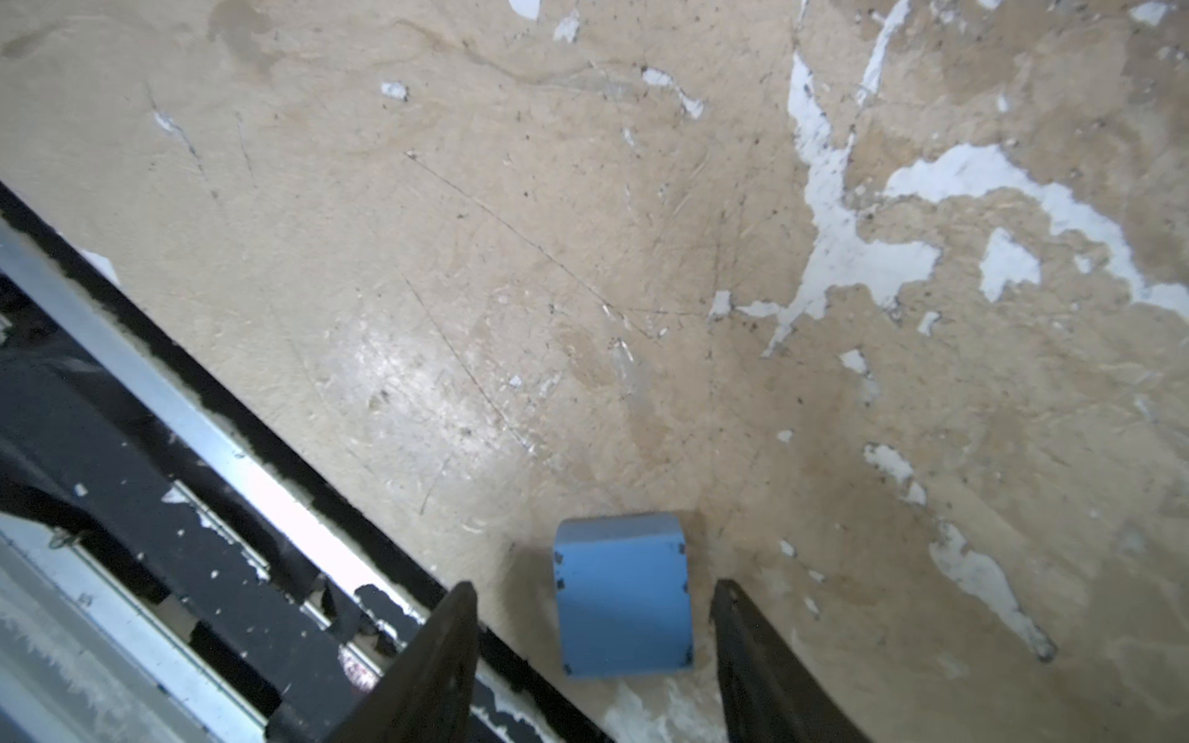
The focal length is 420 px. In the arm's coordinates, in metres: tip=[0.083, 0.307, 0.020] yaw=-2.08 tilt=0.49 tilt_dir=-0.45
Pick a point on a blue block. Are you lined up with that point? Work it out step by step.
Blue block: pixel (621, 574)
Spot straight below the gripper: (588, 607)
Offset right in the image ≈ 0.007 m
Offset up in the image ≈ 0.007 m
Image right, in the arm's axes = (cos(yaw), sin(yaw)) = (cos(-2.08), sin(-2.08)) = (-0.487, -0.873)
Image up, in the arm's axes = (-sin(yaw), cos(yaw)) = (0.873, -0.487)
Move = offset right × image right + offset up × image up = 0.007 × (-0.487, -0.873) + 0.007 × (0.873, -0.487) = (0.003, -0.010) m
New position = tip + move = (0.083, 0.307) + (0.003, -0.010) = (0.086, 0.297) m
Distance to move = √(0.003² + (-0.010)²) = 0.010 m
Lined up (within 0.02 m)? 0.010 < 0.02, so yes
